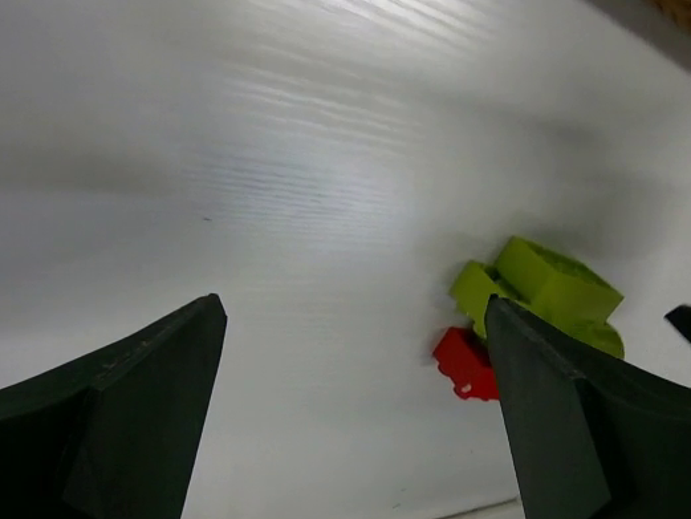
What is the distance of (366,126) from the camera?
0.601 ft

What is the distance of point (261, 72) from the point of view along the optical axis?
159 mm

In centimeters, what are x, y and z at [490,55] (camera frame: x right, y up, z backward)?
(5.3, 7.5, -18.5)

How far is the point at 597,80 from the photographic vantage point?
21.1cm

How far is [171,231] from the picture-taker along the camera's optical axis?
17.8cm

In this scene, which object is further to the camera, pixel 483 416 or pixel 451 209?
pixel 483 416

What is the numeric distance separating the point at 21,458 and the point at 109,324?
127mm

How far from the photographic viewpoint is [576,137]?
0.739 ft

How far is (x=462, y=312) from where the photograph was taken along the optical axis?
263mm

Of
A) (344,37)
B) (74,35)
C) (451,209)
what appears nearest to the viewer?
(74,35)

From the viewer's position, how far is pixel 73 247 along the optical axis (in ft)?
0.554

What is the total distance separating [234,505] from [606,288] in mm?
219

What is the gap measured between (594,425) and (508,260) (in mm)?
175

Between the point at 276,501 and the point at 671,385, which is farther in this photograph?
the point at 276,501

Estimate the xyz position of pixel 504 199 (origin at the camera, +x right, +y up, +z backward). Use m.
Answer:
(0.072, 0.027, -0.229)

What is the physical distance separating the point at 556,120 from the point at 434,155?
6.0 centimetres

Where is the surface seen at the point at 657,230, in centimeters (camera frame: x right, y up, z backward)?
(18.2, 1.7, -29.1)

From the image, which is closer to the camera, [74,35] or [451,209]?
[74,35]

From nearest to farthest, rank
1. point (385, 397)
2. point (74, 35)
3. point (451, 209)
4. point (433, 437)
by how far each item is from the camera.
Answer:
1. point (74, 35)
2. point (451, 209)
3. point (385, 397)
4. point (433, 437)

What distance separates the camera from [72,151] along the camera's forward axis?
0.153m

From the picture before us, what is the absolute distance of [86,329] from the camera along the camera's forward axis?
187mm

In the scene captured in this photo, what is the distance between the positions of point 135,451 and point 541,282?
181mm

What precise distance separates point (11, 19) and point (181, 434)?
0.358 feet
